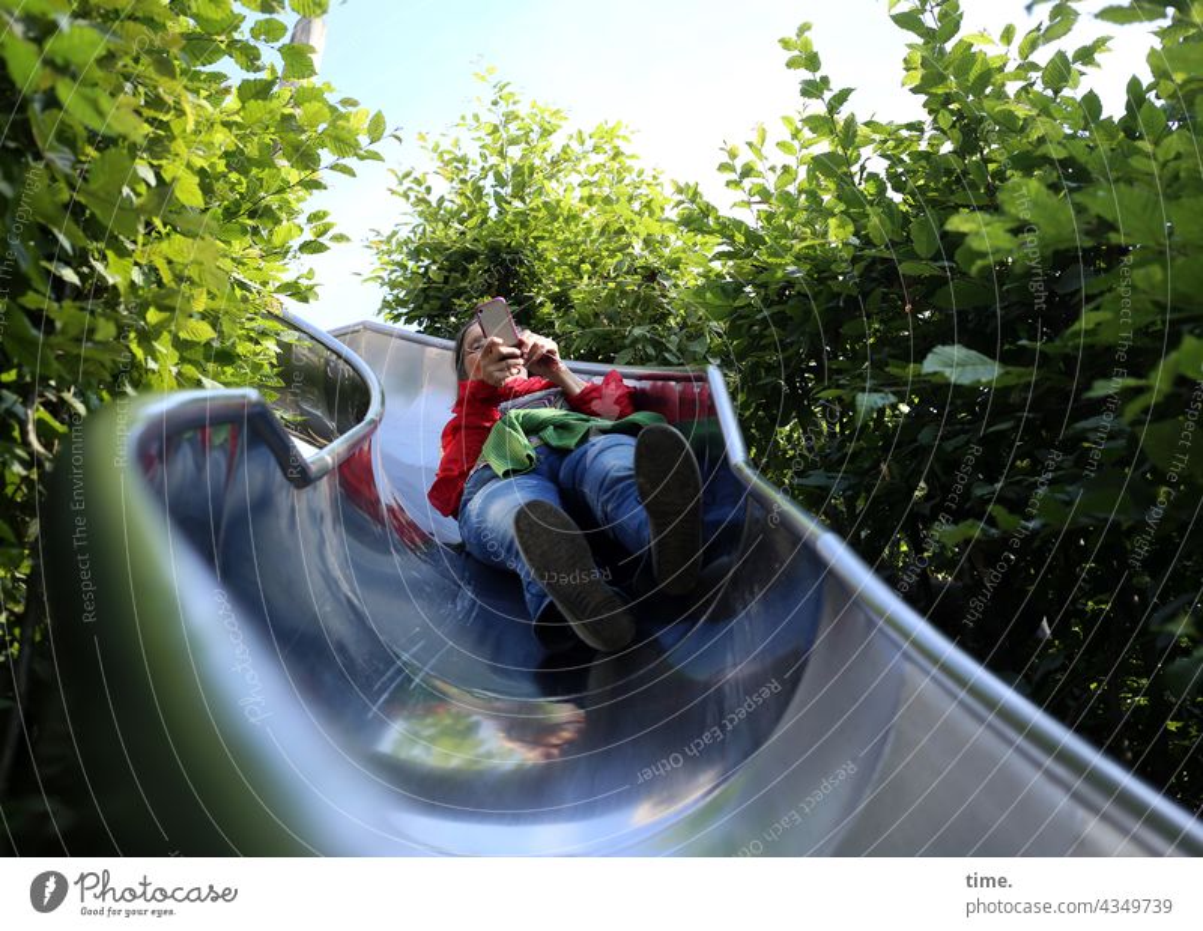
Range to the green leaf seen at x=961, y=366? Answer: 1.9 m
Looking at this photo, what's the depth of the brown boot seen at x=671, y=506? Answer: 2.5 m
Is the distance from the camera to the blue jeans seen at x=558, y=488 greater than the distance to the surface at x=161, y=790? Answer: yes
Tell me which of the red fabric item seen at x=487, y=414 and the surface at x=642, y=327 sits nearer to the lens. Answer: the red fabric item seen at x=487, y=414
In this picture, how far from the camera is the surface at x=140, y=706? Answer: 1.7 m
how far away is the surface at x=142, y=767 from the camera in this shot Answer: 1.7 m
